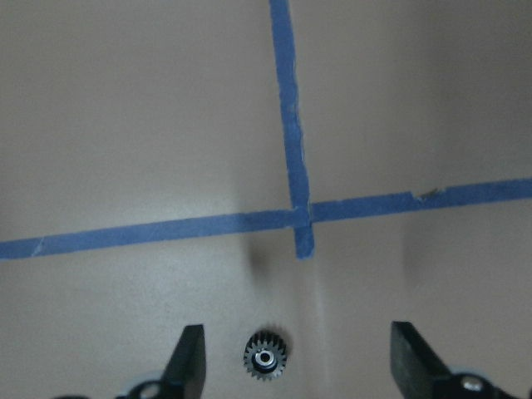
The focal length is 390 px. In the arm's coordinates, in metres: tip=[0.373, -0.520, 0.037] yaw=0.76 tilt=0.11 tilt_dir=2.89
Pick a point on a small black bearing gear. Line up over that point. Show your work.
Small black bearing gear: at (264, 352)
Going straight down, the gripper lands at: (295, 309)
Offset right in the image ≈ -0.016 m
Offset up in the image ≈ -0.020 m
Image right, in the arm's axes = (cos(yaw), sin(yaw)) = (cos(0.76), sin(0.76)) = (0.725, 0.689)
Image up, in the arm's axes = (-sin(yaw), cos(yaw)) = (-0.689, 0.725)
Move = offset right × image right + offset up × image up = -0.016 × (0.725, 0.689) + (-0.020) × (-0.689, 0.725) = (0.002, -0.026) m
Target = tip + move = (0.373, -0.520) + (0.002, -0.026) = (0.375, -0.546) m
Distance to move = √(0.002² + (-0.026)²) = 0.026 m
Lined up before the move (within 0.02 m)? 0.026 ≥ 0.02, so no
